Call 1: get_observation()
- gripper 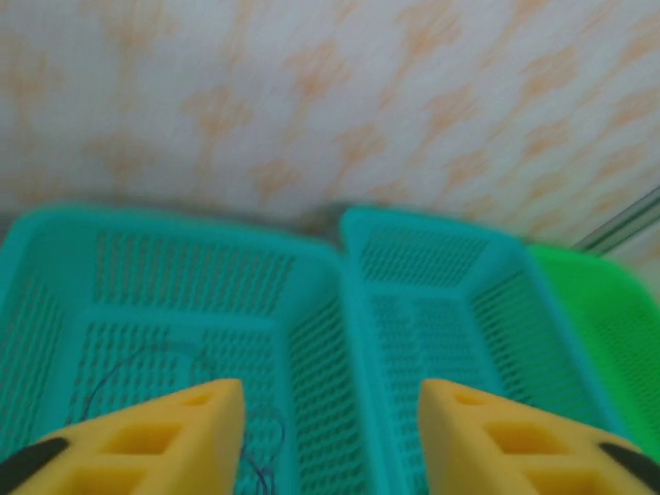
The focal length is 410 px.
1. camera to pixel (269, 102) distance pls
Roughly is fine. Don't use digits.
Thirty-five centimetres
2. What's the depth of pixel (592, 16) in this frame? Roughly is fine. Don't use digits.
Thirty-four centimetres
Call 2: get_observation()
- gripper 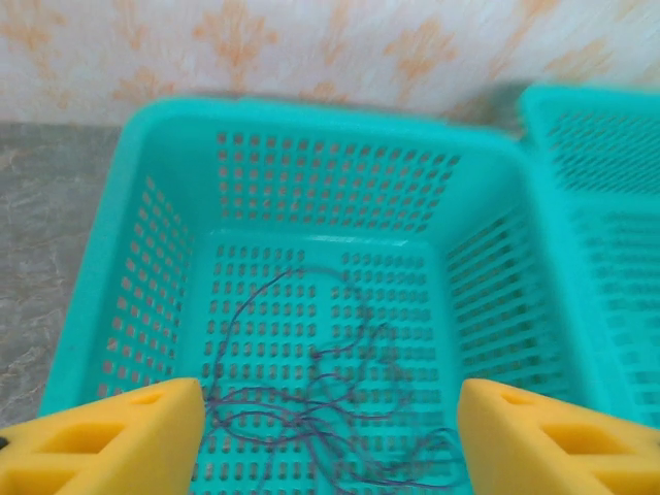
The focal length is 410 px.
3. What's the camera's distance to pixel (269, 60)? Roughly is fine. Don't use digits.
Thirty-one centimetres
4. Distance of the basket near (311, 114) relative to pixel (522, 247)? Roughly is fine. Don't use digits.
Sixteen centimetres
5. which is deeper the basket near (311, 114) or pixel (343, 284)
Pixel (343, 284)
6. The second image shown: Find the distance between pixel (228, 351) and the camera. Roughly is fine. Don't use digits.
Twenty-eight centimetres
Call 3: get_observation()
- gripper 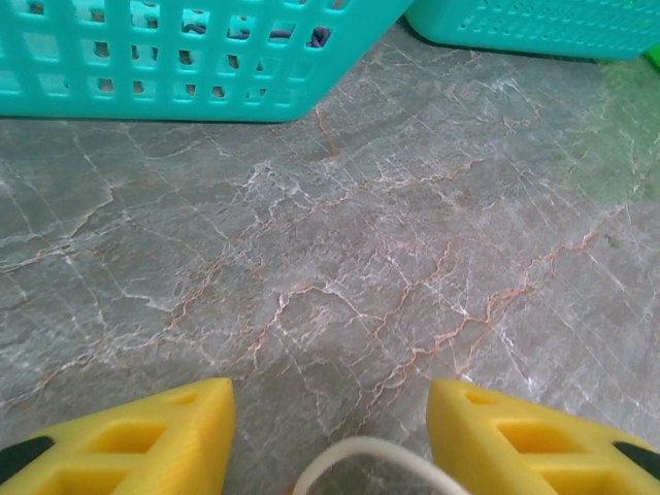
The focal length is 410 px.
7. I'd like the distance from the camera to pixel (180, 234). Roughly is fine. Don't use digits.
Twelve centimetres
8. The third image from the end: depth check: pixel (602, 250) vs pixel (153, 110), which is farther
Pixel (602, 250)
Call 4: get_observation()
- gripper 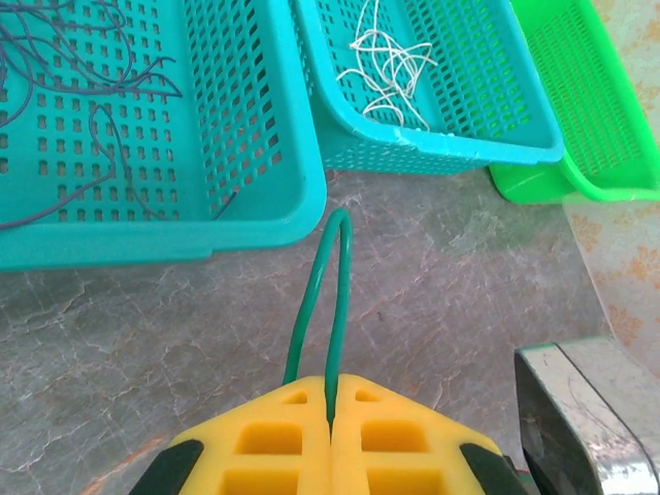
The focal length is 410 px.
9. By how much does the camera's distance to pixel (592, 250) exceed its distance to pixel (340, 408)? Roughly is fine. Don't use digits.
Fifty-two centimetres
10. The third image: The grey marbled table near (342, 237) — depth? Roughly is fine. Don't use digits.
Fourteen centimetres
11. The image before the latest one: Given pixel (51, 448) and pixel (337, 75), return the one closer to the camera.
Pixel (51, 448)
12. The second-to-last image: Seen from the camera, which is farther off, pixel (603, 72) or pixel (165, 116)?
Pixel (603, 72)
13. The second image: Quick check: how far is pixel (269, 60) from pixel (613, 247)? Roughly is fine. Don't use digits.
Thirty-five centimetres
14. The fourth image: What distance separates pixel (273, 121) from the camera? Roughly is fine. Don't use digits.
Twenty-two centimetres
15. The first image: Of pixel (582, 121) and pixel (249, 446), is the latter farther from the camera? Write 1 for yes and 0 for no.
0
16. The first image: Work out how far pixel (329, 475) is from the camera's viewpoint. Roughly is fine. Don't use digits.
Thirty-one centimetres
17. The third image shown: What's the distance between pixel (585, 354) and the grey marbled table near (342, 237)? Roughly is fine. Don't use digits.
Ten centimetres
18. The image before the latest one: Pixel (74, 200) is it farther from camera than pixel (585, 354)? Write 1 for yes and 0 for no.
0
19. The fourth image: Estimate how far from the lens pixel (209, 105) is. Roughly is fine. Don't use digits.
Twenty-seven centimetres
